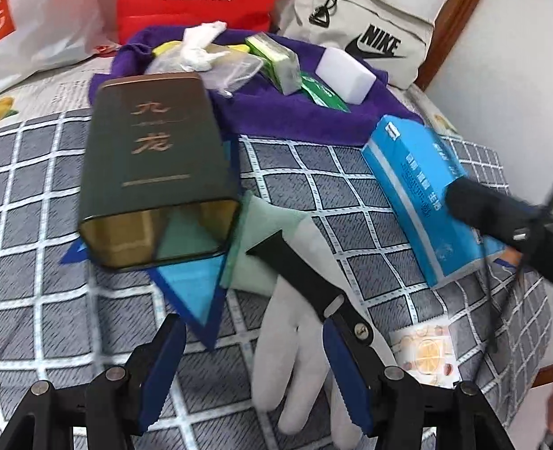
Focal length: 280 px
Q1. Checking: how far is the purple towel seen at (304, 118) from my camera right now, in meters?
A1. about 0.233 meters

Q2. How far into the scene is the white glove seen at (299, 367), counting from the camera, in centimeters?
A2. about 13.1 centimeters

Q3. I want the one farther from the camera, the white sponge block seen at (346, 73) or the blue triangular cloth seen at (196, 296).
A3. the white sponge block

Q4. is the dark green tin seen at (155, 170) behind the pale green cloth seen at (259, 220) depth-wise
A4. nope

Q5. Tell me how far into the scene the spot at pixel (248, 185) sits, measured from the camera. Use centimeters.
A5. about 20.7 centimeters

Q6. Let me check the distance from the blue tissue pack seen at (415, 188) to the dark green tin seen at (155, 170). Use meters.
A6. about 0.200 meters

